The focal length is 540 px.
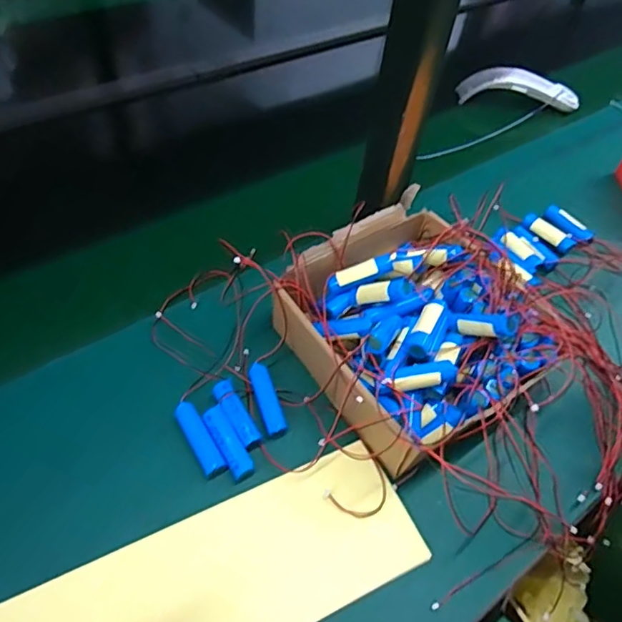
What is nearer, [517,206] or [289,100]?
[517,206]

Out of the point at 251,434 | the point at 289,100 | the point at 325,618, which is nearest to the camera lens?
the point at 325,618

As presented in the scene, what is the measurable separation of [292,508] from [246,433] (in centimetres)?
7.4

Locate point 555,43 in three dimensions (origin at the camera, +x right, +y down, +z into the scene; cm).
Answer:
(104.2, -114.0, 230.4)

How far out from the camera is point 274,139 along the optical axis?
6.554 ft

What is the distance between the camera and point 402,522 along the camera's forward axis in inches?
17.42

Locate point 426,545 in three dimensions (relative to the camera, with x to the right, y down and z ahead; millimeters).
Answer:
(93, 190, 435)

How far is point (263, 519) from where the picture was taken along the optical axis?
0.433m

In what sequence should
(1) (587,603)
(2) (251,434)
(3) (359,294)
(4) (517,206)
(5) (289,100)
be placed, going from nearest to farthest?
(2) (251,434) → (3) (359,294) → (4) (517,206) → (1) (587,603) → (5) (289,100)

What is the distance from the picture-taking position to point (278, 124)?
1949 millimetres

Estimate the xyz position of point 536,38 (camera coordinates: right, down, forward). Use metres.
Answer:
(0.964, -1.166, 2.307)

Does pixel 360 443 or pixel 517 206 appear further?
pixel 517 206

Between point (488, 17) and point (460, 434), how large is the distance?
97.08 inches

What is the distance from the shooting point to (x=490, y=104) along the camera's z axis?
3.210 feet

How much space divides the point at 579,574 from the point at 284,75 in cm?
169.8

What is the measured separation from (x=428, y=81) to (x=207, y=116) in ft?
5.035

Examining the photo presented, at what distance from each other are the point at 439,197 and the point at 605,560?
595 millimetres

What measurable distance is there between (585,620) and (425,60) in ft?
2.702

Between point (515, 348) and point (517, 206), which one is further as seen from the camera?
point (517, 206)

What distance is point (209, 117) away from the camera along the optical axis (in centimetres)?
189.1

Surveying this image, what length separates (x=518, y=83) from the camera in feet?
2.831

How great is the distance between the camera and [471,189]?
2.457 ft

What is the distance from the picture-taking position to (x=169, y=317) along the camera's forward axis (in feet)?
1.824
